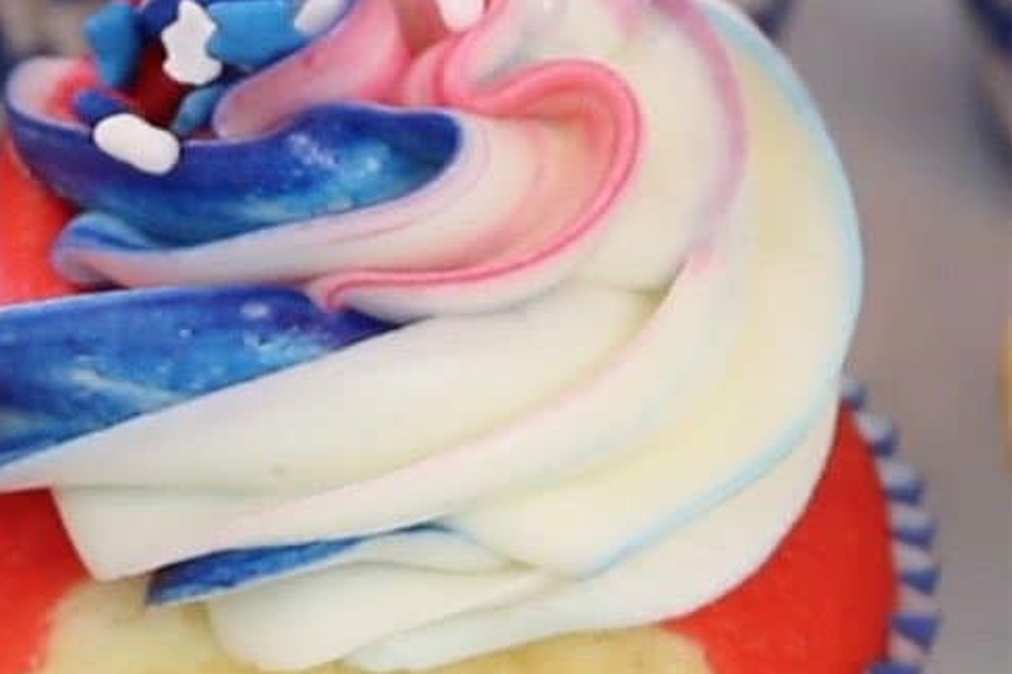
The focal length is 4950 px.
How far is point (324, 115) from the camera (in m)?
0.283
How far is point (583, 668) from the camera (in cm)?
28.5
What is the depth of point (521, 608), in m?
0.282
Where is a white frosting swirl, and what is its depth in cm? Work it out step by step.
Location: (515, 322)
Edges: (216, 627), (764, 42)
Apparent size = √((764 − 216)² + (627 − 42)²) = 802 px
Actual size ≈ 4.6 cm
Depth = focal length × actual size ÷ apparent size = 4950 × 4.6 ÷ 802 = 28.4 cm
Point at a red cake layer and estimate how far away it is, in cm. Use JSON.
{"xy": [21, 571], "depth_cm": 29.1}
